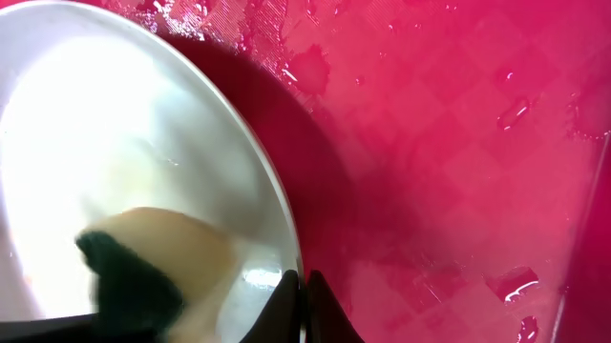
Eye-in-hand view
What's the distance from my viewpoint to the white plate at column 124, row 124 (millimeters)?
~120 millimeters

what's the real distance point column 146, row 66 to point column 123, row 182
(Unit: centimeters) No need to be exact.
~5 centimeters

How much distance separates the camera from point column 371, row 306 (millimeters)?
~108 millimeters

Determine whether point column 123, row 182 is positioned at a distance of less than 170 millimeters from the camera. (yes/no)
Yes

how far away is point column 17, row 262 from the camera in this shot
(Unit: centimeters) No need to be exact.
~15 centimeters

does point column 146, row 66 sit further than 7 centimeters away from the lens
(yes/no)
Yes

